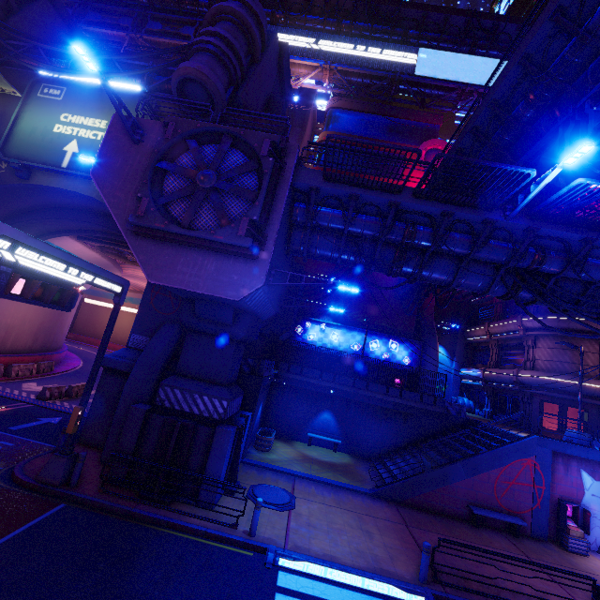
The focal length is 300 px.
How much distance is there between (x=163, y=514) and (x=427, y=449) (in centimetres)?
1608

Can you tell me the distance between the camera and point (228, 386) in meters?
12.7

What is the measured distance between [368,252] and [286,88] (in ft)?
61.0

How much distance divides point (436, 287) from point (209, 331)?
57.3ft

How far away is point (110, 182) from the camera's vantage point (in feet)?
35.9

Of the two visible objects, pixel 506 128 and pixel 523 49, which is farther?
pixel 506 128

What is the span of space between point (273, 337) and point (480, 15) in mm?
42521

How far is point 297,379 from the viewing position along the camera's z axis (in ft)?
73.7

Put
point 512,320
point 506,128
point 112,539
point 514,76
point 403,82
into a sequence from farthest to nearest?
point 403,82 > point 512,320 > point 506,128 > point 514,76 > point 112,539

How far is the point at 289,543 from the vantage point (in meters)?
9.69

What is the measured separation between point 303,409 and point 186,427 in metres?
12.2

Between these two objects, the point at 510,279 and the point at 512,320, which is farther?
the point at 512,320

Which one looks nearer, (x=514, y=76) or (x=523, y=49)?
(x=523, y=49)

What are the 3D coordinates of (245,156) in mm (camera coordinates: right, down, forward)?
(-1918, -5033, 10492)

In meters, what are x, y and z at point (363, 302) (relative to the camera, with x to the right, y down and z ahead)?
(6.50, 0.24, 30.83)

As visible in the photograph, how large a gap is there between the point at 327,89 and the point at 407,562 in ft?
148

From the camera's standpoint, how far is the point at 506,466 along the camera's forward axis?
1519 centimetres

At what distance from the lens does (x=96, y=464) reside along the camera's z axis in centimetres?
1193

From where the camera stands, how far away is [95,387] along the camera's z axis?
2520cm

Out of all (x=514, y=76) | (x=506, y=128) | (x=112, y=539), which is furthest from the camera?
(x=506, y=128)

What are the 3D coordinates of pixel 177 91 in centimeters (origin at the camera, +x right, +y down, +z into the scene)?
(-605, -1032, 1484)

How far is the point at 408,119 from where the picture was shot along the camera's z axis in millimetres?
35500

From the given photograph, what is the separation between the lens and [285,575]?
8508 mm
